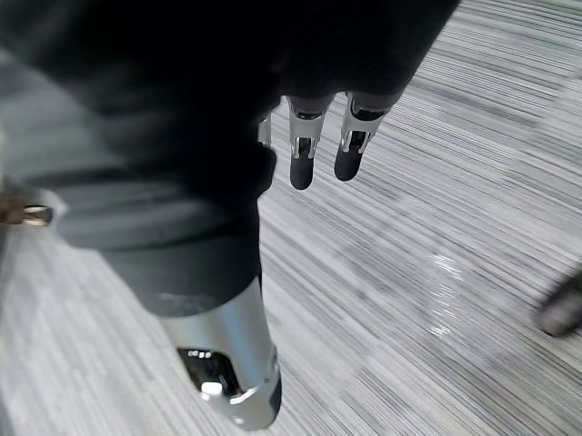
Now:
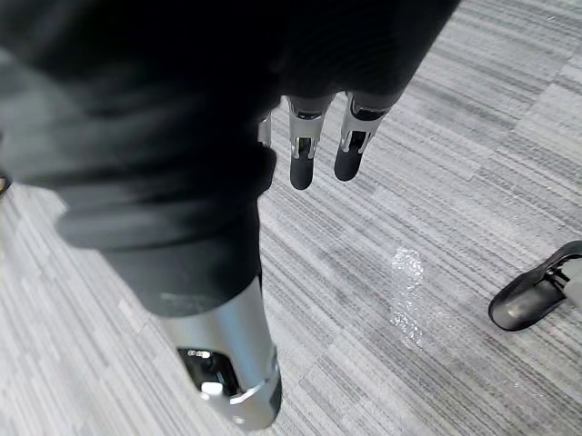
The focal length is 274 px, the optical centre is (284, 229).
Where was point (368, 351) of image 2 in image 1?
[410, 365]
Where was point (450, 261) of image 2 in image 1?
[486, 266]
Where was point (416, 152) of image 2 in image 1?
[437, 158]
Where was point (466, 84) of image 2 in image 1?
[481, 86]
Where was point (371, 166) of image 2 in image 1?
[392, 177]
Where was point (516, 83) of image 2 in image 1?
[534, 79]
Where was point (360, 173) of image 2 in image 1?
[382, 184]
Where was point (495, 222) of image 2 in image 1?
[529, 222]
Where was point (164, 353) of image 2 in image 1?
hidden
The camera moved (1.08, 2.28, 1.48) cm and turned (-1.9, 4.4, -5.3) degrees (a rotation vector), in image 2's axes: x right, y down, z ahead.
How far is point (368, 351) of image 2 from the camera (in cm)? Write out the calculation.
Same point in image 1: (410, 365)
Lens distortion: small
Corrected for the turn = (410, 365) rotated by (1.9, -4.4, 5.3) degrees = (372, 360)
Disparity in y = 360 - 351 = 9 px, too small to triangulate
Depth: about 55.2 cm
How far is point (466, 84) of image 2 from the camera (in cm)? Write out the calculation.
Same point in image 1: (481, 86)
Lens distortion: small
Corrected for the turn = (481, 86) rotated by (1.9, -4.4, 5.3) degrees = (466, 99)
Disparity in y = 99 - 84 = 15 px
Pixels from centre = 99 - 229 = -130 px
Depth = (focal length * move down - pixels from centre * move ahead) / disparity = (274 * 2.28 - (-130) * 1.48) / 15 = (624.72 - (-192.4)) / 15 = 817.12 / 15 = 54.5 cm
